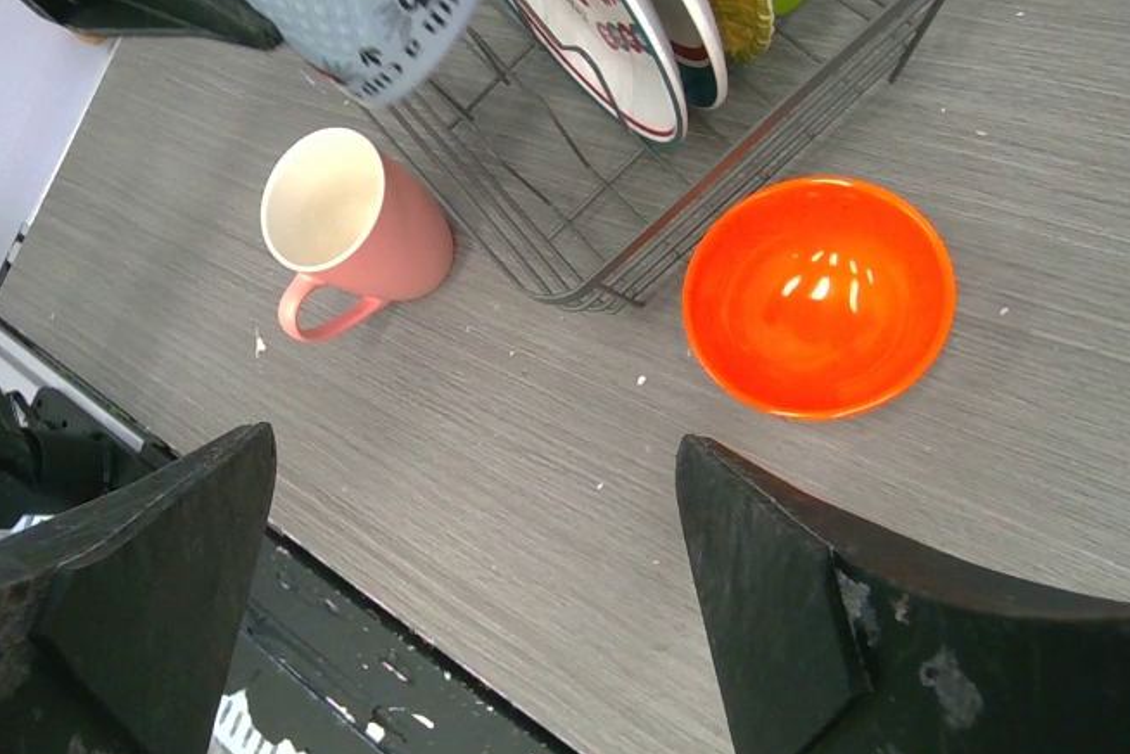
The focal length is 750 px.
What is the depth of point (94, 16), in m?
0.247
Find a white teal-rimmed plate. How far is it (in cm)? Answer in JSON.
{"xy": [584, 28], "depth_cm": 43.1}
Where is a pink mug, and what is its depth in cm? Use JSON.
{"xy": [336, 175], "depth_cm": 43.6}
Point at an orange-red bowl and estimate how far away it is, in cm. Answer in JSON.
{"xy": [818, 281], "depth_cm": 35.5}
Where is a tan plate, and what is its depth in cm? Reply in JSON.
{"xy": [742, 2], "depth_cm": 32.9}
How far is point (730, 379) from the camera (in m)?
0.339
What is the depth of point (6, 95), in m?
0.707
